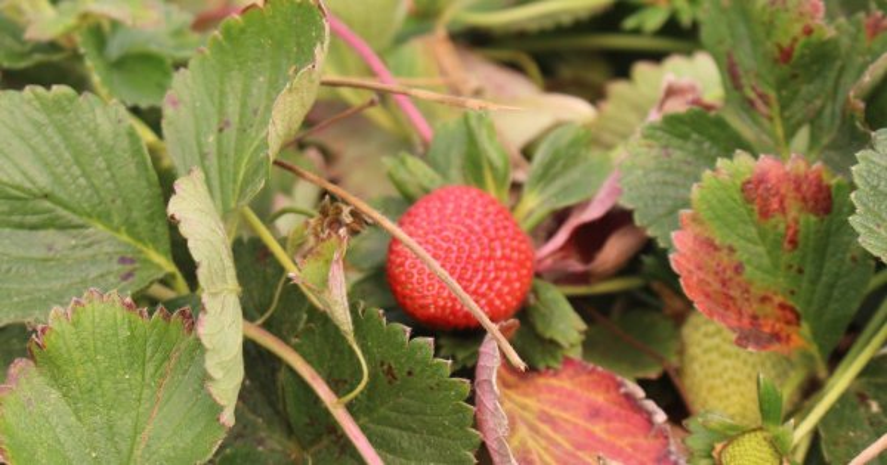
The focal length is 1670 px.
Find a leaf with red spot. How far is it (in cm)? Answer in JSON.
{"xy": [772, 253], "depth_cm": 31.3}
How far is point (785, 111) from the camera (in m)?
0.33
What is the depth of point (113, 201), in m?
0.31
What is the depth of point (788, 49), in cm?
32.8
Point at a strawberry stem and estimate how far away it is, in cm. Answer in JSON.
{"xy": [416, 251], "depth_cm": 28.9}
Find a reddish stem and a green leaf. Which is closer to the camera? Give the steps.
Reddish stem: pixel (382, 76), depth ≈ 38.3 cm
Green leaf: pixel (215, 288), depth ≈ 27.5 cm
Comparison: 27.5 < 38.3
Closer: green leaf
